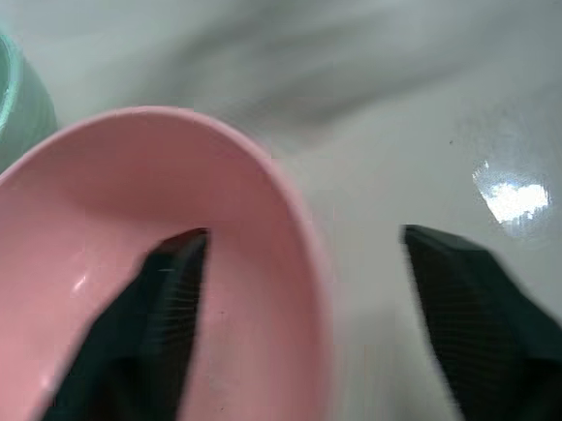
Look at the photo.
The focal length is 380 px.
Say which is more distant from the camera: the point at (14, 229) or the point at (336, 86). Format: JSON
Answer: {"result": "point at (336, 86)"}
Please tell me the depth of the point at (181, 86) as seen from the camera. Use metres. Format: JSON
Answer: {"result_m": 0.213}
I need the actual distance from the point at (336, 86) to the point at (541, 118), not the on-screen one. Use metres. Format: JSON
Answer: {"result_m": 0.090}
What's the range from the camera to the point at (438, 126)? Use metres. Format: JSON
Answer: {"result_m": 0.170}
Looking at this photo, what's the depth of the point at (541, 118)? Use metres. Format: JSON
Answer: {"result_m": 0.162}
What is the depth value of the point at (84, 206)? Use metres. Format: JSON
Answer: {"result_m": 0.154}
